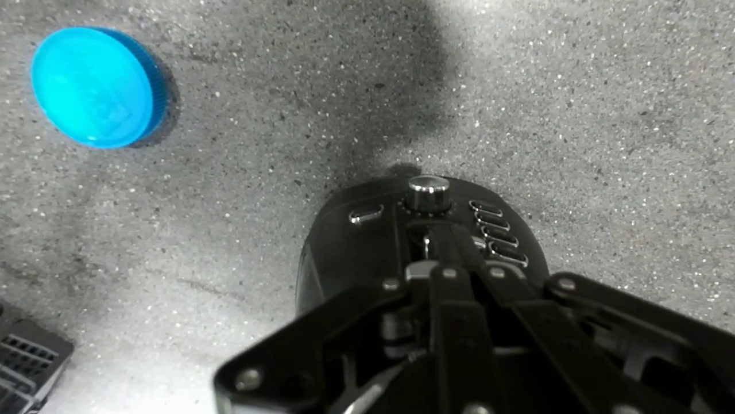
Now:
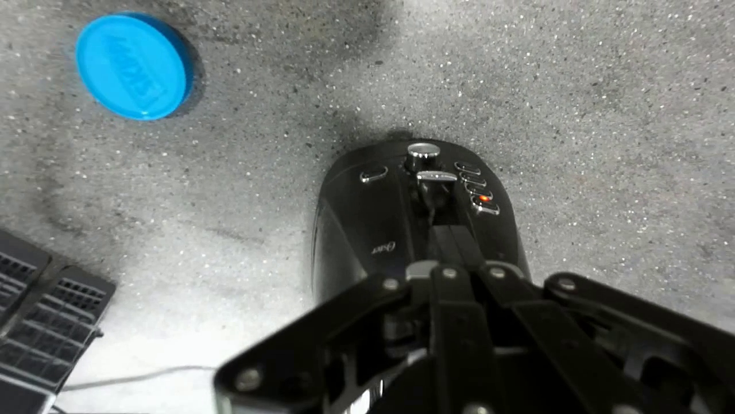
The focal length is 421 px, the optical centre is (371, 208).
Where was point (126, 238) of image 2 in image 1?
[86, 289]
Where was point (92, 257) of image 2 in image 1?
[48, 310]
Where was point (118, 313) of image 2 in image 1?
[75, 379]
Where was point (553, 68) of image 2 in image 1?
[591, 94]
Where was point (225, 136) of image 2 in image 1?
[202, 170]
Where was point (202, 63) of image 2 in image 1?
[176, 85]
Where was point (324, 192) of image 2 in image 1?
[310, 236]
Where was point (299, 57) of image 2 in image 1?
[287, 78]
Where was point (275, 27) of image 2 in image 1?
[259, 44]
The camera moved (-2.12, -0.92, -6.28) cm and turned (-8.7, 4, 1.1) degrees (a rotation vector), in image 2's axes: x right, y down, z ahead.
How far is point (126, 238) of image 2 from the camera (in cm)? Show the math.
Same point in image 1: (86, 289)
Lens distortion: small
Corrected for the turn = (86, 289) rotated by (8.7, -4, -1.1) degrees = (48, 232)
Disparity in x = 48 − 126 = -78 px
Pixels from centre = 48 − 371 = -323 px
Depth = (focal length × move right − pixels from centre × move ahead) / disparity = (421 × (-2.12) − (-323) × (-6.28)) / (-78) = (-892.52 − 2028.44) / (-78) = -2920.96 / (-78) = 37.4 cm
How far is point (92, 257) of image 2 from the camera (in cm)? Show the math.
Same point in image 1: (48, 310)
Lens distortion: small
Corrected for the turn = (48, 310) rotated by (8.7, -4, -1.1) degrees = (10, 255)
Disparity in x = 10 − 92 = -82 px
Pixels from centre = 10 − 371 = -361 px
Depth = (focal length × move right − pixels from centre × move ahead) / disparity = (421 × (-2.12) − (-361) × (-6.28)) / (-82) = (-892.52 − 2267.08) / (-82) = -3159.6 / (-82) = 38.5 cm
